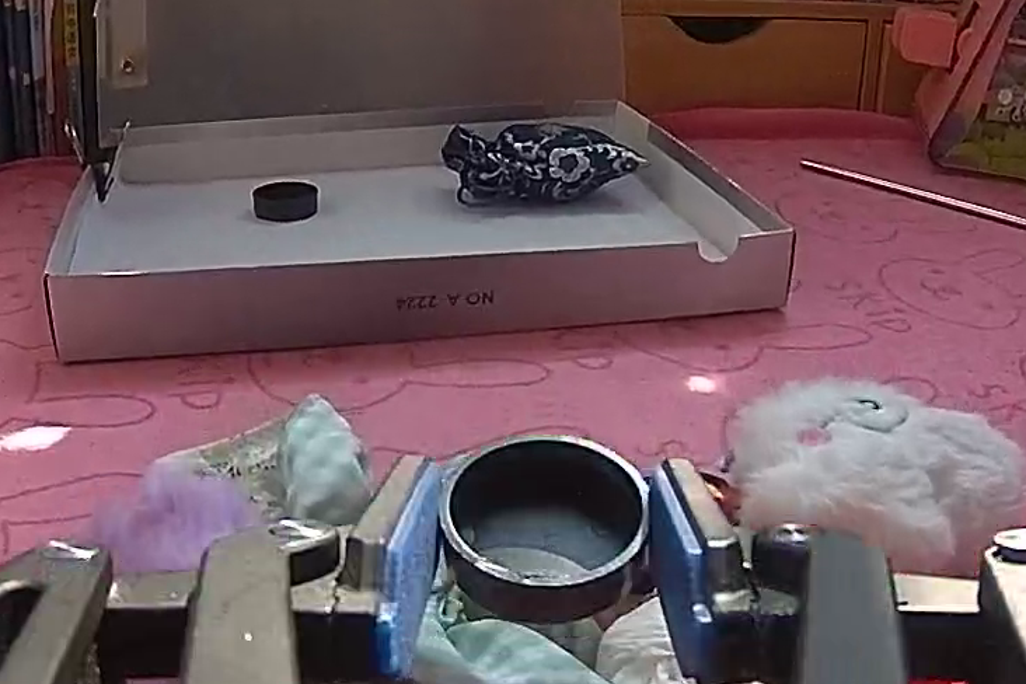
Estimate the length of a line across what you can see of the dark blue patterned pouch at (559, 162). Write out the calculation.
Real span ≈ 10.4 cm
Edges: (445, 168), (644, 158)
Span in the image = √((644 - 445)² + (168 - 158)²) = 199 px
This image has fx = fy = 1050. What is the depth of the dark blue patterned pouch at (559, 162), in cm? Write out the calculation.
Distance from the camera = focal length · real span / span in the image = 1050 · 10.4 / 199 = 54.9 cm
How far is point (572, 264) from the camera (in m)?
0.406
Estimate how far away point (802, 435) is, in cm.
27.0
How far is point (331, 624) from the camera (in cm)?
9.9
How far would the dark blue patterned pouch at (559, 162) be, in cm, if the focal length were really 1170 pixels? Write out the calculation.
Distance from the camera = focal length · real span / span in the image = 1170 · 10.4 / 199 = 61.1 cm
